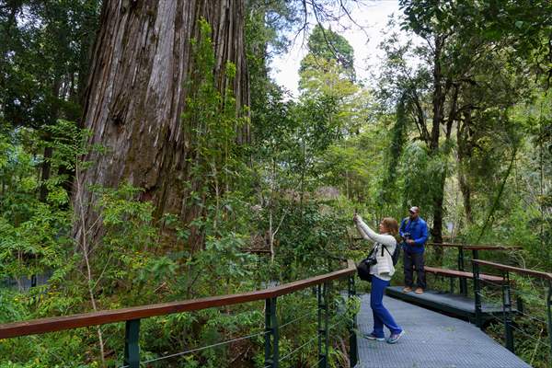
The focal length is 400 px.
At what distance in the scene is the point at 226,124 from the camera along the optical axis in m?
2.97

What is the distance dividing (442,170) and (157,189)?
8.01m

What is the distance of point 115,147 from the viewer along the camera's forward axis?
3.68 metres

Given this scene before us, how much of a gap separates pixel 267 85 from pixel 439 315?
5.31 metres

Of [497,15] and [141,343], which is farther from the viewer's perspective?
[497,15]

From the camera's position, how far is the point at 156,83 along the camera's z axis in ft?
12.6

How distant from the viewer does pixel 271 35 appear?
11.2 m

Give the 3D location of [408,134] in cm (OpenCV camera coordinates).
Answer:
(373, -139, 1136)

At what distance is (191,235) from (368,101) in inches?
695

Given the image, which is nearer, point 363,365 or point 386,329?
point 363,365

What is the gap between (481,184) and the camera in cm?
1149

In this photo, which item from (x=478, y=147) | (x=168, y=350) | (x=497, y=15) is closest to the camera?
(x=168, y=350)

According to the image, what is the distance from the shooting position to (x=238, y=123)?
310 centimetres

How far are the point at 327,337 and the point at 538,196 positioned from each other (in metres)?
9.24

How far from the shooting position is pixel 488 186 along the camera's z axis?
1121 centimetres

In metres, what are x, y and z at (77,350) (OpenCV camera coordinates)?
(-1.07, 0.90, 2.17)

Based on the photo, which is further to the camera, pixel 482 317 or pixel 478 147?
pixel 478 147

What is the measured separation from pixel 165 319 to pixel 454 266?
8.64m

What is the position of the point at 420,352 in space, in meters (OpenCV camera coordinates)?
(1.50, 1.75, 4.18)

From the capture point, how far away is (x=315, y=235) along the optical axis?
16.2ft

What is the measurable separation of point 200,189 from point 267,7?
30.2 feet

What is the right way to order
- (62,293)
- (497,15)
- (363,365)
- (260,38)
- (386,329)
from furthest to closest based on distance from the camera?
(260,38) > (386,329) > (497,15) > (363,365) > (62,293)

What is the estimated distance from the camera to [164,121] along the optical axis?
379cm
